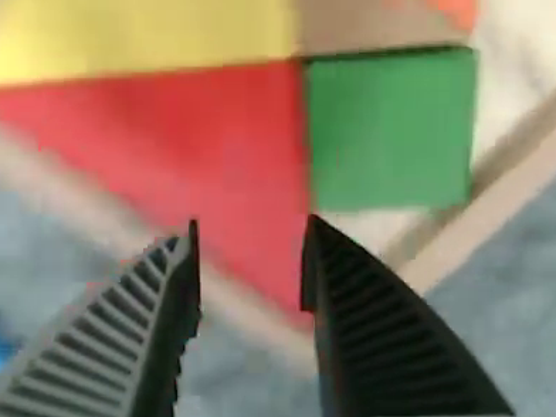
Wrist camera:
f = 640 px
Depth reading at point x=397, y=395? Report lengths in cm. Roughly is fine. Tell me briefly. About 9cm from the camera.
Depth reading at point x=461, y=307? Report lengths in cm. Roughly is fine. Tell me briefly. About 17cm from the camera.
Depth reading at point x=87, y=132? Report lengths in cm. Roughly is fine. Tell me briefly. About 14cm from the camera.
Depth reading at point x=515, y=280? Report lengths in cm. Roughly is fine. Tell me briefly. About 16cm from the camera.
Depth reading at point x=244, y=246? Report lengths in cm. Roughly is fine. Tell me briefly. About 15cm from the camera.
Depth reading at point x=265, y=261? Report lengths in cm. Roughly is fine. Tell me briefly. About 16cm from the camera.
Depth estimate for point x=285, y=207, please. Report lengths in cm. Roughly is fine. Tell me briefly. 15cm from the camera.
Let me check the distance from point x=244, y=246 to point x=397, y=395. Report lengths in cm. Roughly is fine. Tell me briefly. About 7cm, straight-line.
